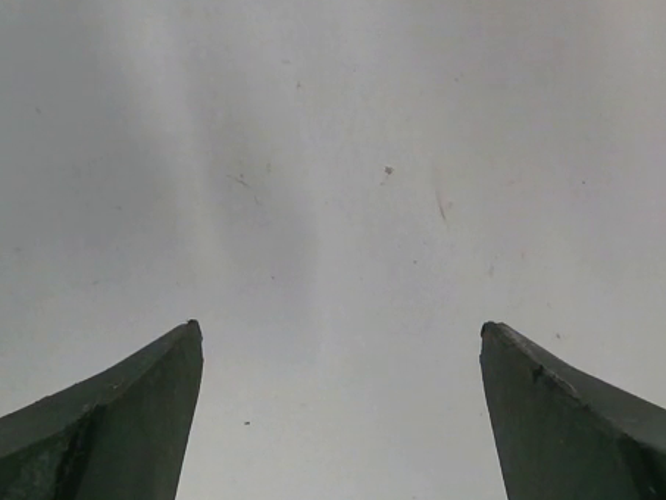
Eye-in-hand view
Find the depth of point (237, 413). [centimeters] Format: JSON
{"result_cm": 25.4}

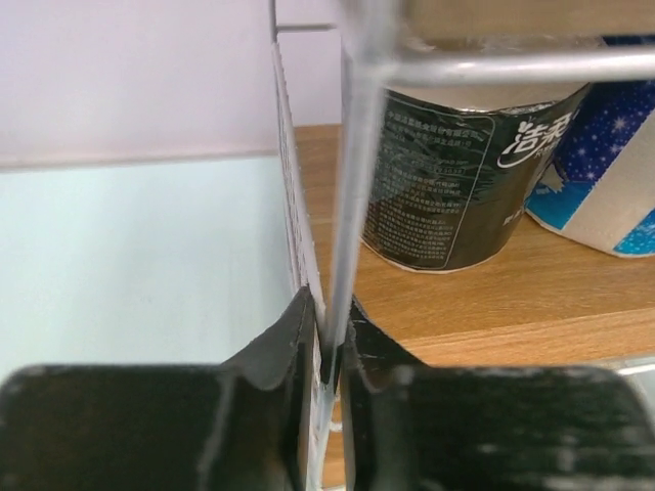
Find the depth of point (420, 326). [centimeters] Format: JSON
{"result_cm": 19.5}

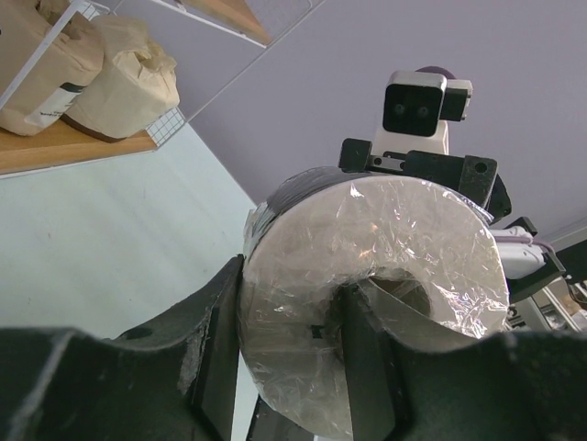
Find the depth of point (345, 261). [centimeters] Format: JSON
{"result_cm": 12.0}

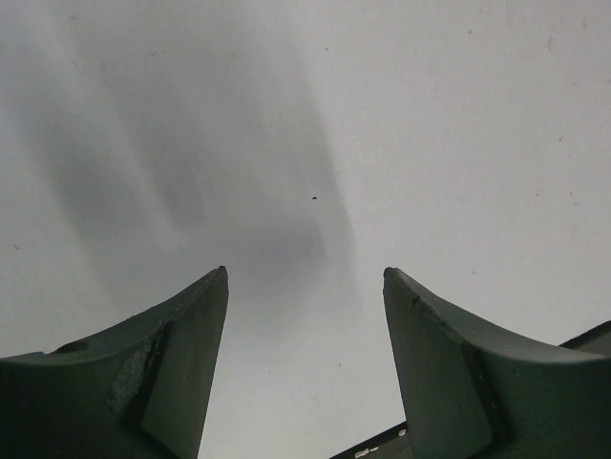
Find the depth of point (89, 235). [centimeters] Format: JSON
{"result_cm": 15.8}

